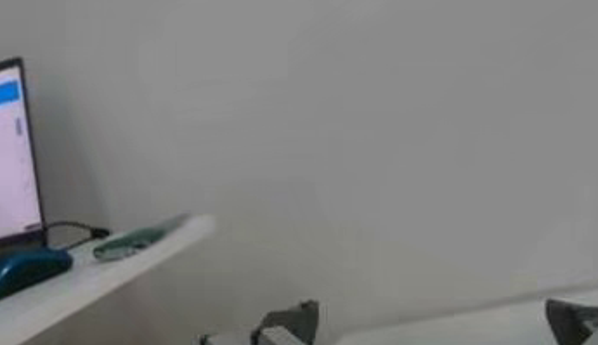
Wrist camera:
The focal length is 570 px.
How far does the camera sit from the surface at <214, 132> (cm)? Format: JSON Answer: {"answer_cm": 79.4}
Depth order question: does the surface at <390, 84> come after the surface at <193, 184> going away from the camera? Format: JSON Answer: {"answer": false}
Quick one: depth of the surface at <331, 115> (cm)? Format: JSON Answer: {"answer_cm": 73.3}
